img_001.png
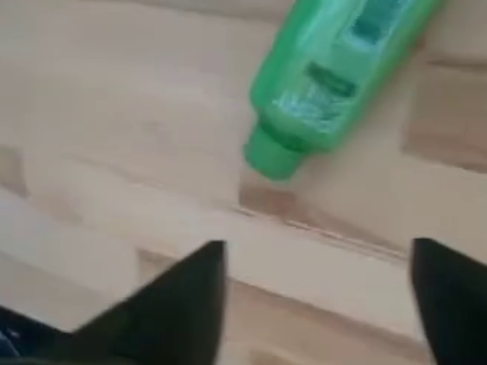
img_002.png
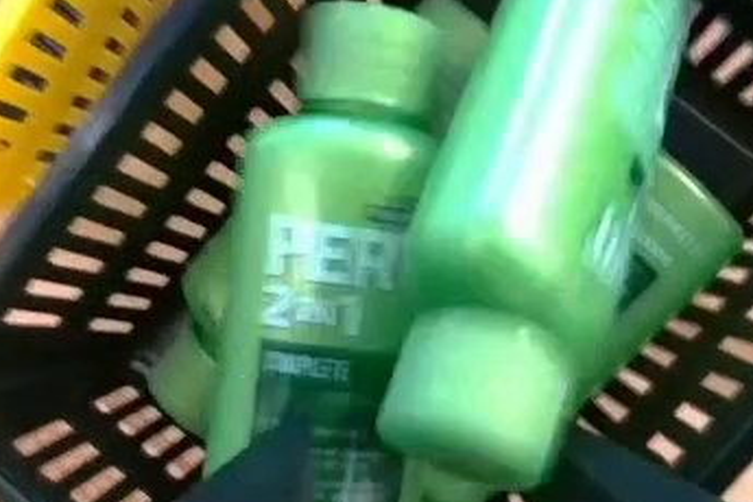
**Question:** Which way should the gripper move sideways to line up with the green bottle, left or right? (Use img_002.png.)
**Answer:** Left.

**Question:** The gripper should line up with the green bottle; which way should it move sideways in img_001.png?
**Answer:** Right.

